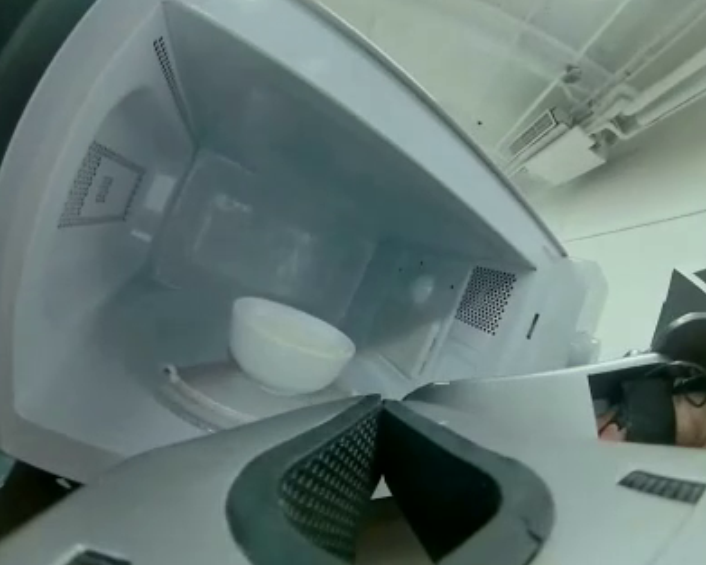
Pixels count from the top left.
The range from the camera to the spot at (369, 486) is 3.7 inches.
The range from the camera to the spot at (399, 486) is 3.5 inches.
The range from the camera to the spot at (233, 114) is 6.1 inches.
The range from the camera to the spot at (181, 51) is 3.6 inches.
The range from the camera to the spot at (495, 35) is 67.9 inches.
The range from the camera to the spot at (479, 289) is 9.0 inches.
